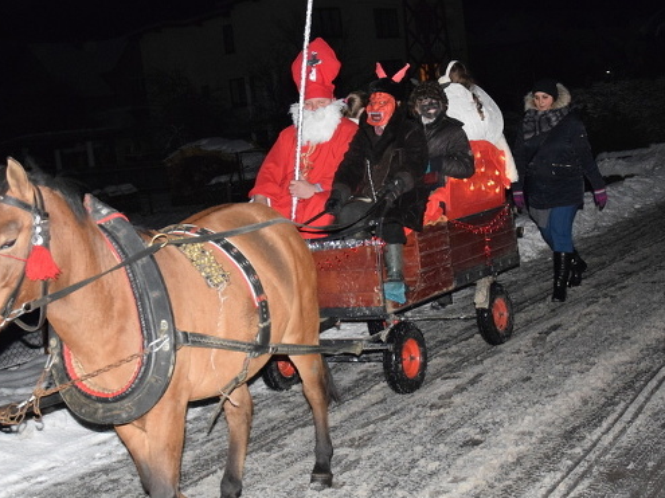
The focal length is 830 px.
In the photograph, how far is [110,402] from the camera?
3.53 m

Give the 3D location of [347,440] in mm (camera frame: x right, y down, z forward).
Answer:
(93, 1216, 5343)

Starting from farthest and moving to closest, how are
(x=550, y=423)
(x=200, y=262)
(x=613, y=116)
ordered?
(x=613, y=116) > (x=550, y=423) > (x=200, y=262)

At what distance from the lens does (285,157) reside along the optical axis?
6.66m

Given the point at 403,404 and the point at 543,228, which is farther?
the point at 543,228

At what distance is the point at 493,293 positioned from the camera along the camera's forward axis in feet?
23.4

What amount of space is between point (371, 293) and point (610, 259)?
4924mm

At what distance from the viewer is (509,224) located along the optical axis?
24.8ft

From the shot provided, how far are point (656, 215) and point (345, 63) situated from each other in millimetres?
25553

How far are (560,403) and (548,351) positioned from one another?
1213 mm

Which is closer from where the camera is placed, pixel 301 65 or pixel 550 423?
pixel 550 423

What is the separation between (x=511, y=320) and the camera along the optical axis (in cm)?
725

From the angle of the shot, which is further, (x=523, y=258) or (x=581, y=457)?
(x=523, y=258)

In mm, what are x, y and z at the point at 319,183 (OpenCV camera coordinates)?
(-106, -522, 6578)

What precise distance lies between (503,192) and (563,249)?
1238 millimetres

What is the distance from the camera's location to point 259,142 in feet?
99.0

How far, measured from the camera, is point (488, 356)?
22.3 ft

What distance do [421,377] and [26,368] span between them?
4.08m

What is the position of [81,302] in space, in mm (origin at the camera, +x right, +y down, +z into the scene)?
(-1033, 220, 3435)

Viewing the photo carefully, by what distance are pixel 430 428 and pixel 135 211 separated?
17204 mm

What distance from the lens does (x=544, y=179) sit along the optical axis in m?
8.37

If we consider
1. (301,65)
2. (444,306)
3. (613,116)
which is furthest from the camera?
(613,116)

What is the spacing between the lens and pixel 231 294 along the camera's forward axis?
4.12m
